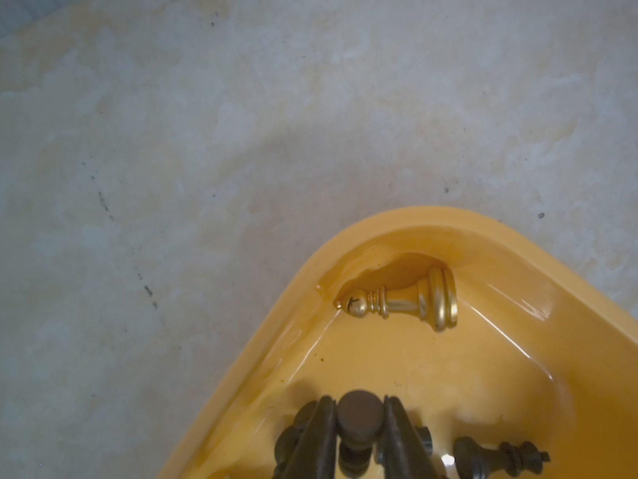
[request] Is the spot at pixel 442,300 or the spot at pixel 89,300 the nearer one?
[reply] Pretty sure it's the spot at pixel 442,300.
[request] How far is the spot at pixel 578,51 from where the picture was taken?
[reply] That's 5 in.
[request] Farther one, the spot at pixel 587,259 or the spot at pixel 85,141?
[reply] Looks like the spot at pixel 85,141.
